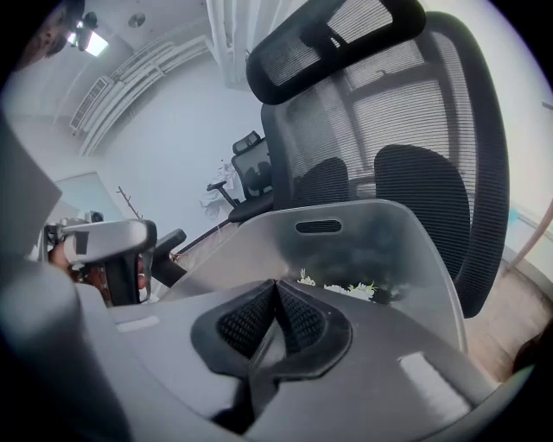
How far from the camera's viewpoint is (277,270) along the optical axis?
0.933ft

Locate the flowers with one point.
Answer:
(343, 290)

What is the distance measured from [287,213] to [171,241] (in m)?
0.243

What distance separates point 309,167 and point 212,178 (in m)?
1.657

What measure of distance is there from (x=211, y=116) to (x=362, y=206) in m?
2.290

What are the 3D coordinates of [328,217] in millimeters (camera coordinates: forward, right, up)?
(202, 83, -3)

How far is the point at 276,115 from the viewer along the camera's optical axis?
0.299 meters

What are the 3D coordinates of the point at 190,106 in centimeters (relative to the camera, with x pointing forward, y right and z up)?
(139.9, -129.6, 164.7)

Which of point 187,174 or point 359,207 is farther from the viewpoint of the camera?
point 187,174

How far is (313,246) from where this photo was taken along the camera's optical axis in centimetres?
24.0

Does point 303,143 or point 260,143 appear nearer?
point 303,143

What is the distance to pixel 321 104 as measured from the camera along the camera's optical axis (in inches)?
8.04

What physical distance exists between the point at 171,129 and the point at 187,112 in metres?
0.352

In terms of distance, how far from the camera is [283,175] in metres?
0.320

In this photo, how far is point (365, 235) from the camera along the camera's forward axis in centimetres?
17.7

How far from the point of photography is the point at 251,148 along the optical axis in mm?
1352

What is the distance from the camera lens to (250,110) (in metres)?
1.644

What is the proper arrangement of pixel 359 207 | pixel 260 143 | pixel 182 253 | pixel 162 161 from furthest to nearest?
pixel 182 253 > pixel 162 161 > pixel 260 143 > pixel 359 207
